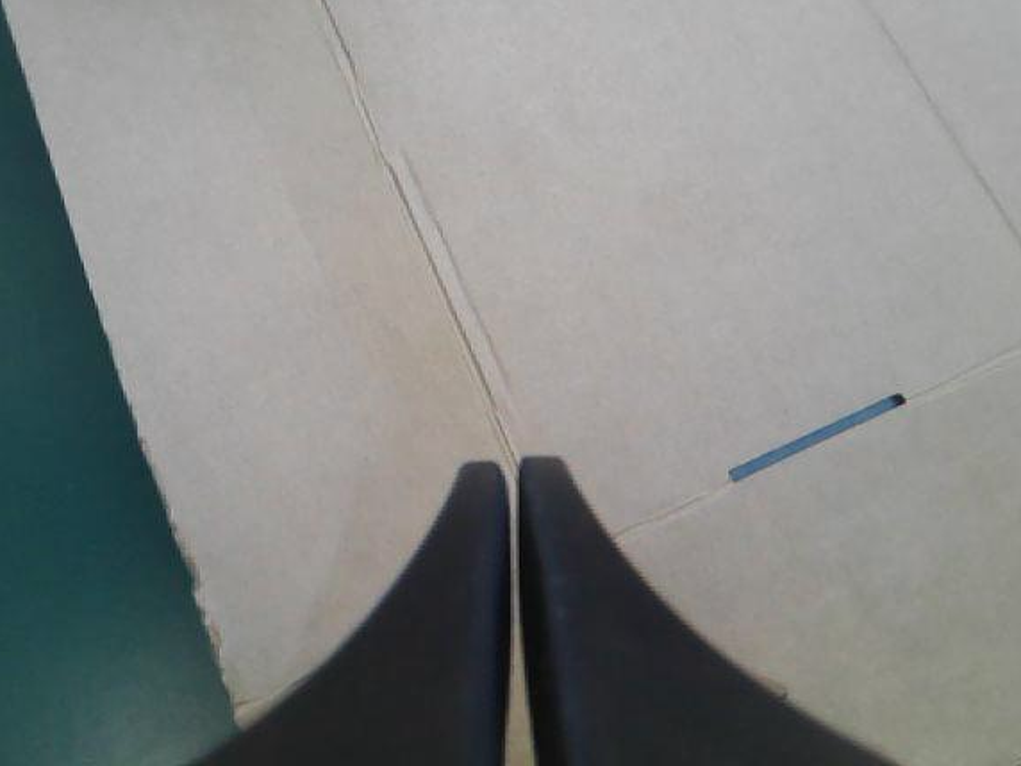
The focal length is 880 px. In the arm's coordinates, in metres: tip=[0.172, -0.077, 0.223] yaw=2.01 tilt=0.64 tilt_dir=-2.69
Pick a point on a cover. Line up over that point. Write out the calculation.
Cover: at (243, 302)
Where the gripper would land: (517, 536)
Gap right in the picture ~ -0.088 m
Gap up in the picture ~ 0.077 m
Picture right, in the arm's axes = (cos(yaw), sin(yaw)) = (cos(2.01), sin(2.01)) = (-0.425, 0.905)
Picture up, in the arm's axes = (-sin(yaw), cos(yaw)) = (-0.905, -0.425)
Move = gap right * picture right + gap up * picture up = -0.088 * (-0.425, 0.905) + 0.077 * (-0.905, -0.425) = (-0.032, -0.112) m
New position = tip + move = (0.172, -0.077) + (-0.032, -0.112) = (0.140, -0.189) m
Distance to move = sqrt((-0.032)**2 + (-0.112)**2) = 0.116 m
Lined up before the move (within 0.02 m)? 0.116 >= 0.02, so no
